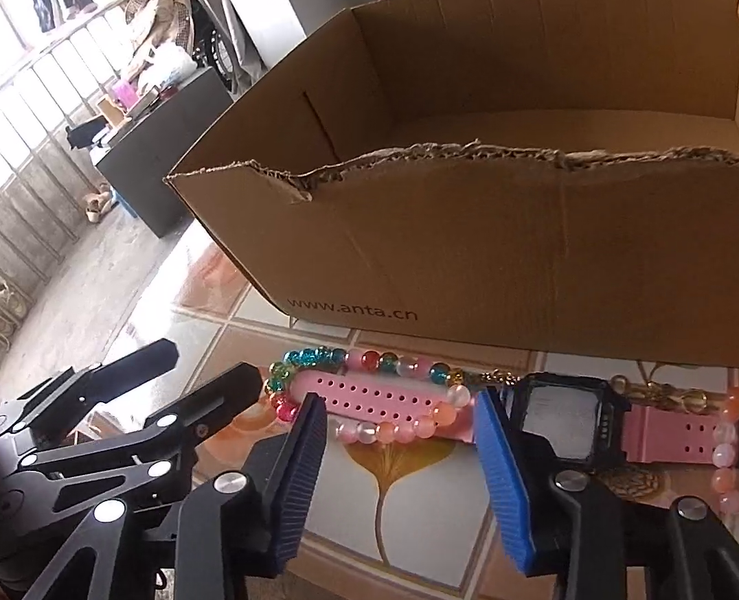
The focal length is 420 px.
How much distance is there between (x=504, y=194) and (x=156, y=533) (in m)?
0.119

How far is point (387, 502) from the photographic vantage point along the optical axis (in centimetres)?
16.7

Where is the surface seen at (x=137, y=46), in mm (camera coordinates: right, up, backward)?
(-1121, 1188, -1514)

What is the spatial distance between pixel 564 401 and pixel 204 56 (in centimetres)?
217.8

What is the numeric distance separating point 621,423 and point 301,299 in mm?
163

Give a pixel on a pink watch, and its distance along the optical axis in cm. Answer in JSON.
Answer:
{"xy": [560, 417], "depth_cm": 14.5}

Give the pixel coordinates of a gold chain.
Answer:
[670, 396]

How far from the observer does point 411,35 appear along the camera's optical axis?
0.279m

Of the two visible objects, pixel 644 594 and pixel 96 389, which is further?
pixel 96 389

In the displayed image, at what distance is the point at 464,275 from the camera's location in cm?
15.1

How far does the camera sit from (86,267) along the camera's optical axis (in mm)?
1745

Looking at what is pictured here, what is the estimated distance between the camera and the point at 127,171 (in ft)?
4.246

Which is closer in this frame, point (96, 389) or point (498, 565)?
point (498, 565)

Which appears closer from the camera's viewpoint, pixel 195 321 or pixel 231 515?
pixel 231 515

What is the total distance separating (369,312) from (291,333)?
2.49 inches

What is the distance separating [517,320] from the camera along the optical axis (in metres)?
0.165

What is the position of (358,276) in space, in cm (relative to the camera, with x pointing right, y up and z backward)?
(-0.5, 1.0, -17.8)

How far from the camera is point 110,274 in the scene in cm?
155.2

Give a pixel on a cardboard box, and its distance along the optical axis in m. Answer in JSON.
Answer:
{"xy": [540, 259], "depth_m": 0.128}

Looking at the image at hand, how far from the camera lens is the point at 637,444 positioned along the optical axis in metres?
0.131

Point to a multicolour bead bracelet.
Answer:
[306, 358]
